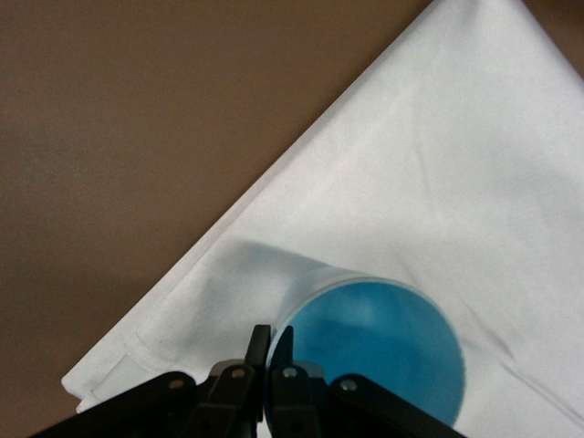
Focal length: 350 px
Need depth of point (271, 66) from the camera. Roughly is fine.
0.21 m.
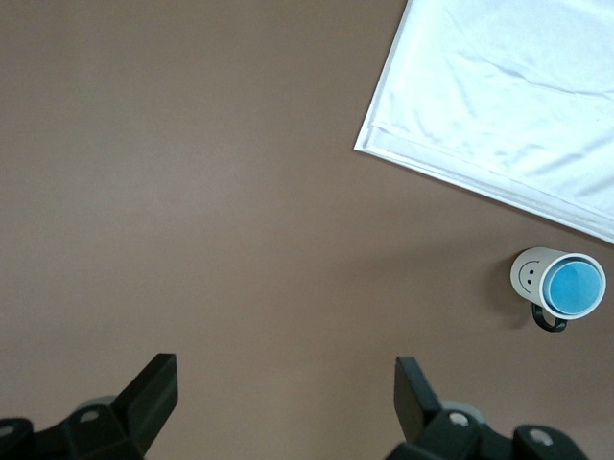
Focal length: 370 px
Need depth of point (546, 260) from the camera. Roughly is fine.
0.53 m.
